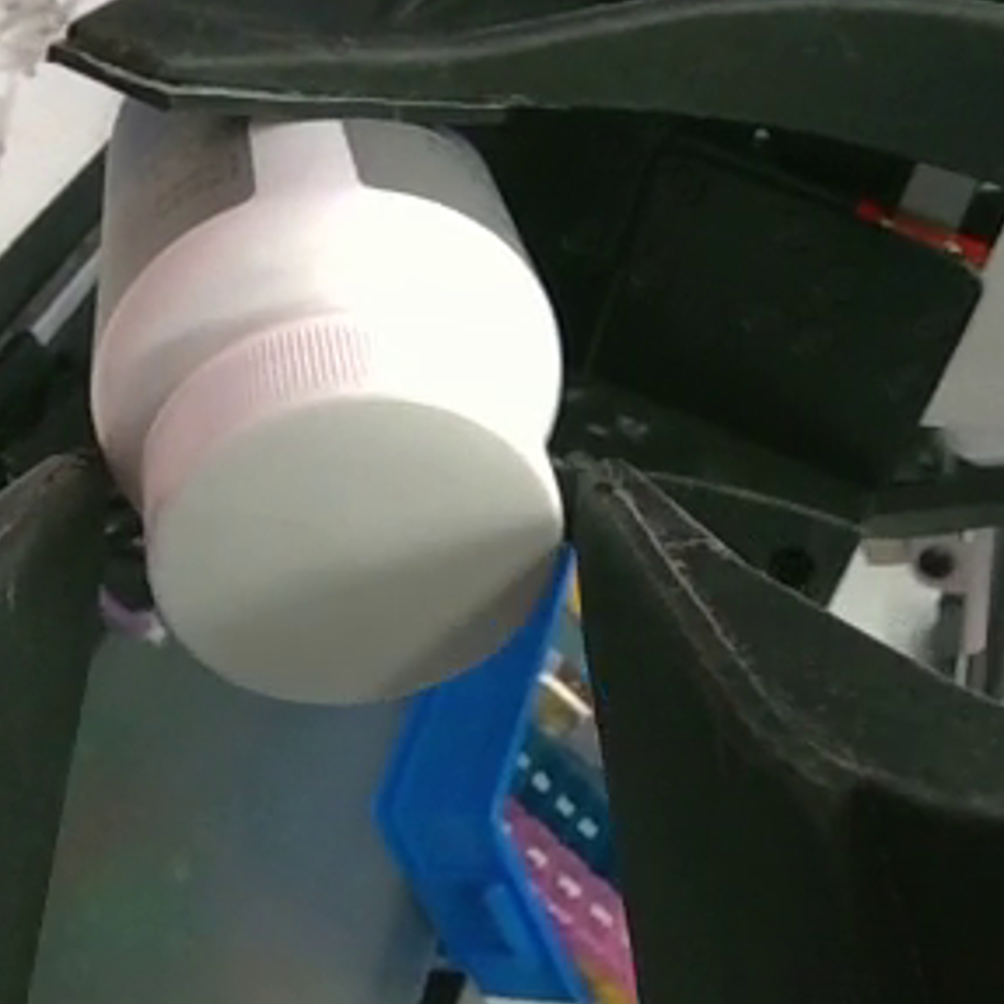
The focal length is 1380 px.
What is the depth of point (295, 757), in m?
0.744
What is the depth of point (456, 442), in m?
0.120
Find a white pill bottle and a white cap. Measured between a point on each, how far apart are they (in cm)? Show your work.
White pill bottle: at (327, 376), depth ≈ 11.8 cm
White cap: at (351, 481), depth ≈ 12.1 cm
Gap across the image ≈ 1.0 cm
Depth gap = 12.1 - 11.8 = 0.3 cm
Total distance = √(gap across the image² + depth gap²) = √(1.0² + 0.3²) = 1.0 cm
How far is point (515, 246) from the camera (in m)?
0.147
